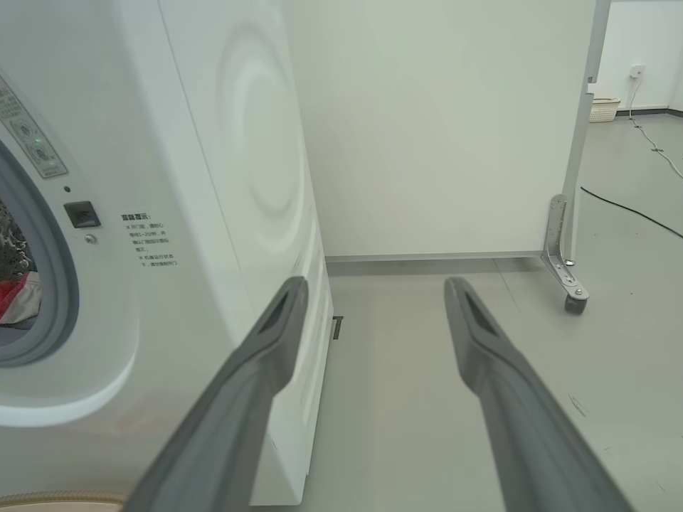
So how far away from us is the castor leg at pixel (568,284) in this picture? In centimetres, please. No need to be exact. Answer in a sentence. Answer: The z-distance from the camera to the castor leg at pixel (568,284) is 77cm.
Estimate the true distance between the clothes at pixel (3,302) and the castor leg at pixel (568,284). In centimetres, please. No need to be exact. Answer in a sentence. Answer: Measured in 3D, the distance from the clothes at pixel (3,302) to the castor leg at pixel (568,284) is 99cm.
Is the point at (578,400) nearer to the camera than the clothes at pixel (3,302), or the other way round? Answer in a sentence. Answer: Weighing the clothes at pixel (3,302) against the point at (578,400) for camera distance, the nearer is the clothes at pixel (3,302).
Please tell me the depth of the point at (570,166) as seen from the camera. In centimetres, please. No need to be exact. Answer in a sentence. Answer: Looking through the camera, the point at (570,166) is about 76cm away.
